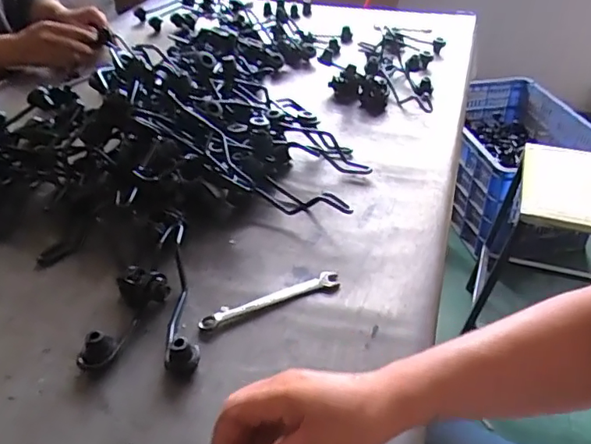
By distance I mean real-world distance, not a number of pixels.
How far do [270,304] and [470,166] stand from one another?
123.3 cm

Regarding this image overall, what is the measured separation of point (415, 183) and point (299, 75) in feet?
1.475

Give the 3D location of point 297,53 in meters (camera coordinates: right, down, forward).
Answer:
(0.005, -0.360, 1.131)

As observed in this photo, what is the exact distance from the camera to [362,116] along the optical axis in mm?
960

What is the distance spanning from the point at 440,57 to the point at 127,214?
2.610 ft

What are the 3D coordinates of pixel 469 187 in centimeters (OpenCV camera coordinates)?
(55.2, -10.9, 163.9)

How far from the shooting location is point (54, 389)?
53.2 cm

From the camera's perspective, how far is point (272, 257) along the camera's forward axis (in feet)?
2.196

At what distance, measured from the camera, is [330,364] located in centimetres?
53.9

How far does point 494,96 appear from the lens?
200.5 centimetres

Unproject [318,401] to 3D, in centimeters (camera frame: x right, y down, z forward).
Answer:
(1.7, 12.6, 37.2)

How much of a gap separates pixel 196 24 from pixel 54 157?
67.4 centimetres

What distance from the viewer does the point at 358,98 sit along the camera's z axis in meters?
0.989

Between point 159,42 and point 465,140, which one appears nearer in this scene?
point 159,42

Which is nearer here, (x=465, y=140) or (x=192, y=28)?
(x=192, y=28)

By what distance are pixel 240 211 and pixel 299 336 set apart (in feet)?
0.788

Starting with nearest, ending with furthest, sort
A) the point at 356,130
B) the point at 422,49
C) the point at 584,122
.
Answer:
the point at 356,130
the point at 422,49
the point at 584,122

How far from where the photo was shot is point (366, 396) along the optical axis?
15.03 inches

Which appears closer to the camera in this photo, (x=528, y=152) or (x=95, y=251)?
(x=95, y=251)

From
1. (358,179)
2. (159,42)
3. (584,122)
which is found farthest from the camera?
(584,122)

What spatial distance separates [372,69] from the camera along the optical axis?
1052mm

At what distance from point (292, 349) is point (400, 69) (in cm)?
71.8

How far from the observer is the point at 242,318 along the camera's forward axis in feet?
1.914
